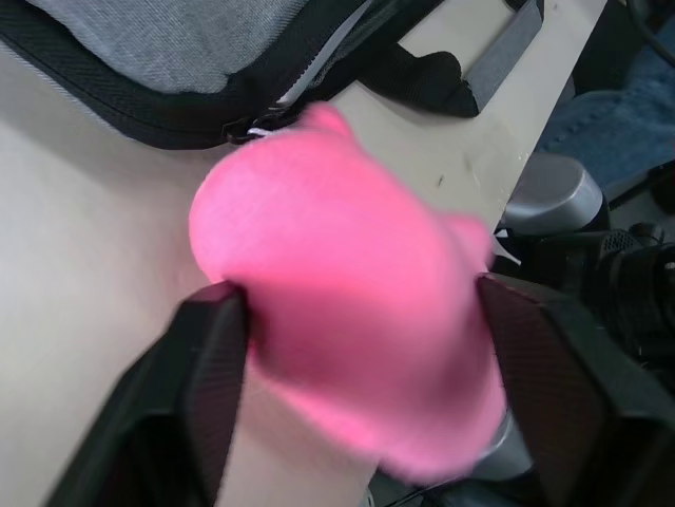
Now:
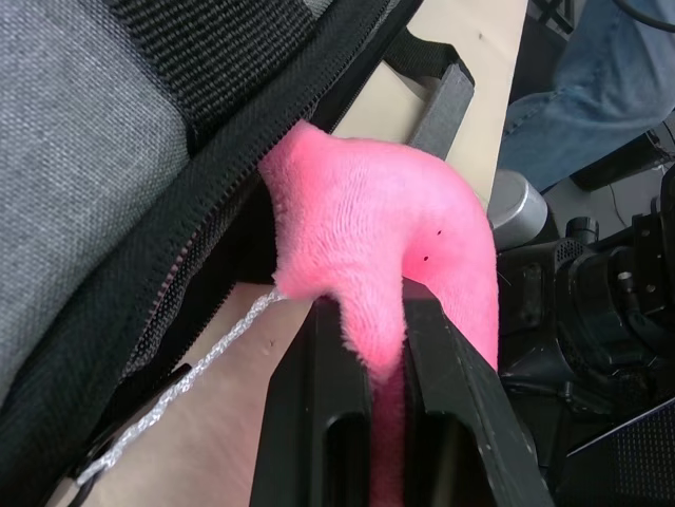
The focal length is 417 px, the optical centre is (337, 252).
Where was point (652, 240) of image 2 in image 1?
out of view
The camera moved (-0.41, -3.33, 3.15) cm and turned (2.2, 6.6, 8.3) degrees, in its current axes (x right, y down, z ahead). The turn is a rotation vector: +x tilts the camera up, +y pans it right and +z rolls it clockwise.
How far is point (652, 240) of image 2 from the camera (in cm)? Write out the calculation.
Match in image 1: out of view, so can't triangulate
Depth ≈ 24.0 cm
